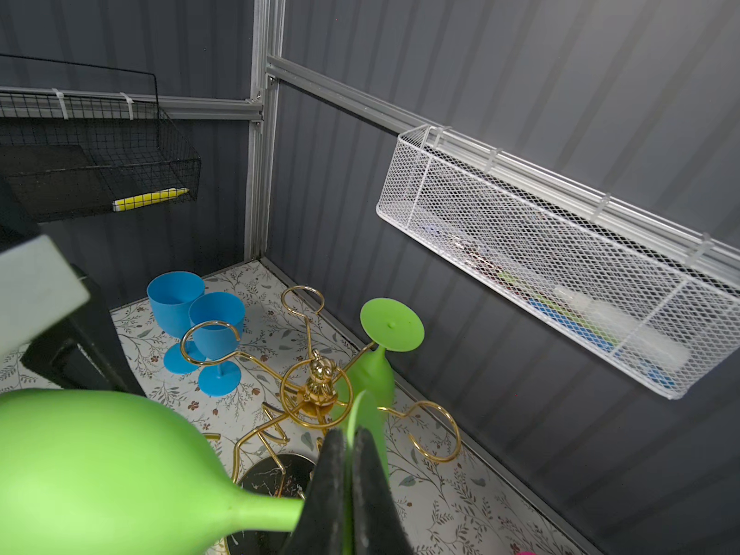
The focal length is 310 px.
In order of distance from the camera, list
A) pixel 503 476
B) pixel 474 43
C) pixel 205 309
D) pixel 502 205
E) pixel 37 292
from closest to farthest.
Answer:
pixel 37 292
pixel 502 205
pixel 474 43
pixel 205 309
pixel 503 476

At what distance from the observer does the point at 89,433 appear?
0.332 feet

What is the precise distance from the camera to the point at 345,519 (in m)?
0.065

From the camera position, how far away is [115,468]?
0.095 m

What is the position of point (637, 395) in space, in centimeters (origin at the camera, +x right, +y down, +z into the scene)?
(36.5, 15.2, 45.8)

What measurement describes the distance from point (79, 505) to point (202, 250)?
0.798 m

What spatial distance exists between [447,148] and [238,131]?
49.7 cm

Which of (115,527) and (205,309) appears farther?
(205,309)

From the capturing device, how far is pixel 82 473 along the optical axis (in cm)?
9.2

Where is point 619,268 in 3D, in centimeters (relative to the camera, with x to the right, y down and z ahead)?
(24.3, -0.9, 32.2)

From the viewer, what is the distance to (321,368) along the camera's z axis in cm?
25.9

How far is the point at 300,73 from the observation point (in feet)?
1.998

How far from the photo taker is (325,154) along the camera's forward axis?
26.18 inches

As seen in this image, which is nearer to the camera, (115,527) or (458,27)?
(115,527)

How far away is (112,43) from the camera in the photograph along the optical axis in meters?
0.459

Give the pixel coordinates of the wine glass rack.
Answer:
(320, 379)

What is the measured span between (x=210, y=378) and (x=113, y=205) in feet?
1.048

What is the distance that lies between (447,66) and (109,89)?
547 millimetres
